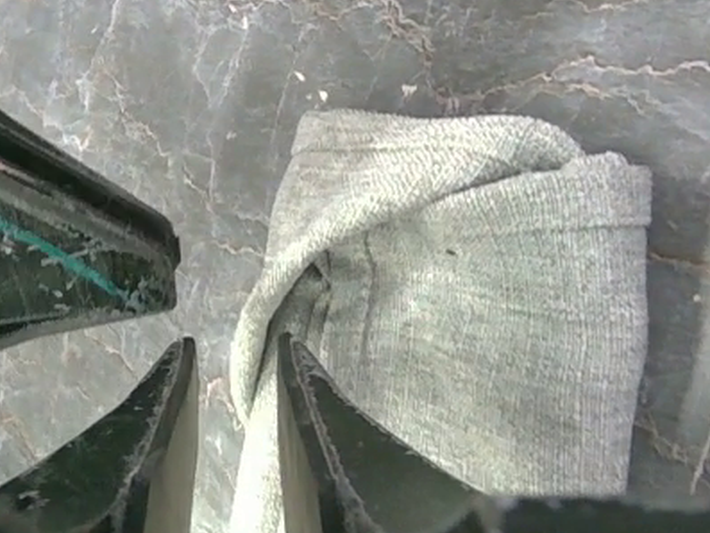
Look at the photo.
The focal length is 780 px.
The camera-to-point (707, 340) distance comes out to 6in.
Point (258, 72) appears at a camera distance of 9in.
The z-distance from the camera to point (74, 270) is 6in.
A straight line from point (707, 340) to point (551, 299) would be 1in long.
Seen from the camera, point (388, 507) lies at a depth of 3in.
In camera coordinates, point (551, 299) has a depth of 6in.
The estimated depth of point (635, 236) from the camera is 6in.
